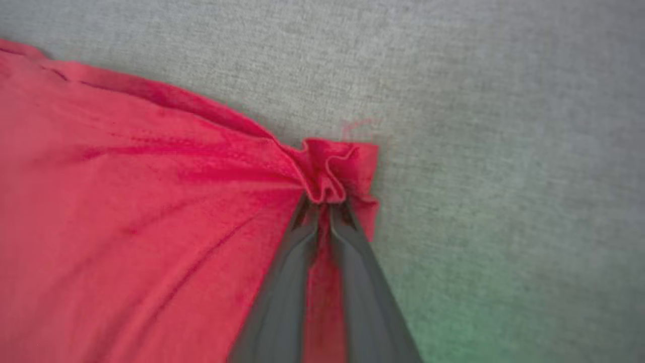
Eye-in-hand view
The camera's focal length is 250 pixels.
### Tell me the distance from the viewpoint to the spot at (403, 34). Report lengths in cm. Tell me briefly.
It's 10.8 centimetres away.

### Tell me the distance from the viewpoint to the spot at (210, 46). Report lengths in cm. Tell me briefly.
It's 12.8 centimetres away.

### Tell me the distance from the viewpoint to the spot at (377, 34). Report lengths in cm. Tell me briefly.
It's 11.0 centimetres away.

